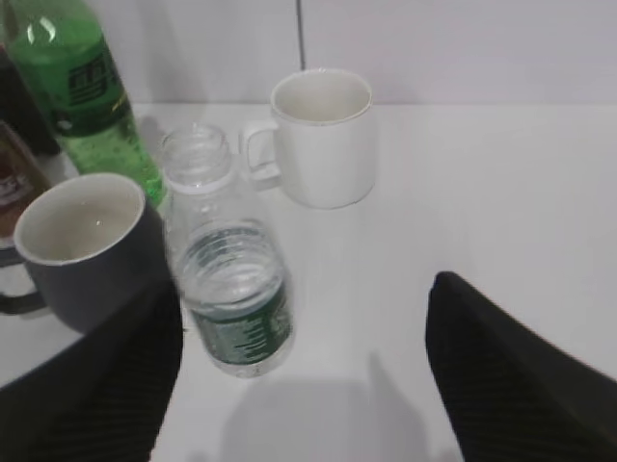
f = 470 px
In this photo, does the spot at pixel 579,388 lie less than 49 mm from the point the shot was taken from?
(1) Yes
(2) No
(2)
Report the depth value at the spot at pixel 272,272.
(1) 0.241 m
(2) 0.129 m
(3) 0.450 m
(1)
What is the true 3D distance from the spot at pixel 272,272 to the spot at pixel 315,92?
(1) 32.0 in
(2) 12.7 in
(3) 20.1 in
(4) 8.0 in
(4)
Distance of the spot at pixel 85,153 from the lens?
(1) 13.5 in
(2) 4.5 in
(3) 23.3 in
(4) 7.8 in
(1)
